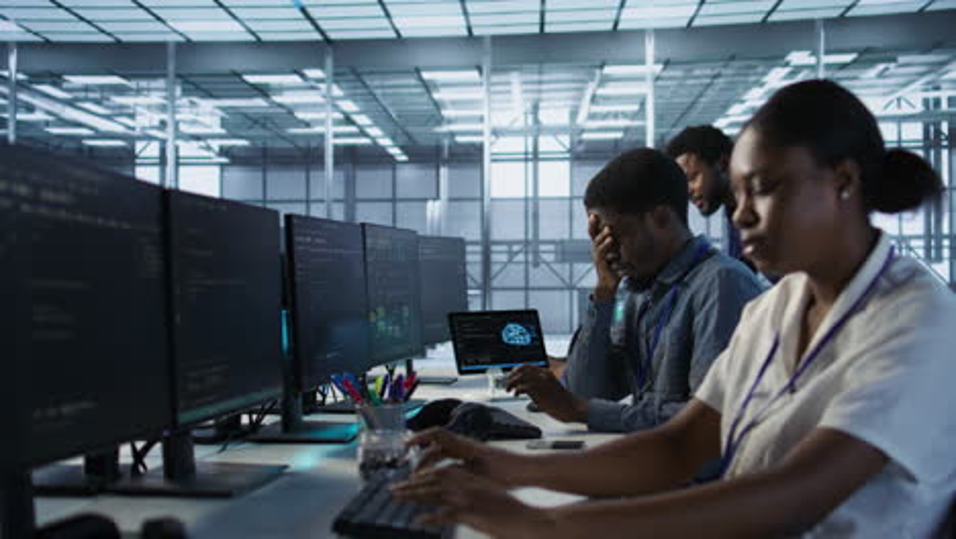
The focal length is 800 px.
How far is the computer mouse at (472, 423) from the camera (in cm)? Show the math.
Endpoints: (451, 413), (492, 427)
True size ≈ 10.4 cm
Size in pixels = √((492 − 451)² + (427 − 413)²) = 43 px
Distance = focal length × true size / size in pixels = 800 × 10.4 / 43 = 193.5 cm
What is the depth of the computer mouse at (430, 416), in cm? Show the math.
Endpoints: (406, 426), (462, 401)
True size ≈ 15.9 cm
Size in pixels = √((462 − 406)² + (426 − 401)²) = 61 px
Distance = focal length × true size / size in pixels = 800 × 15.9 / 61 = 208.5 cm
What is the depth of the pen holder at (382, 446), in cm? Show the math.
Endpoints: (366, 403), (366, 479)
True size ≈ 14.9 cm
Size in pixels = 479 − 403 = 76 px
Distance = focal length × true size / size in pixels = 800 × 14.9 / 76 = 156.8 cm
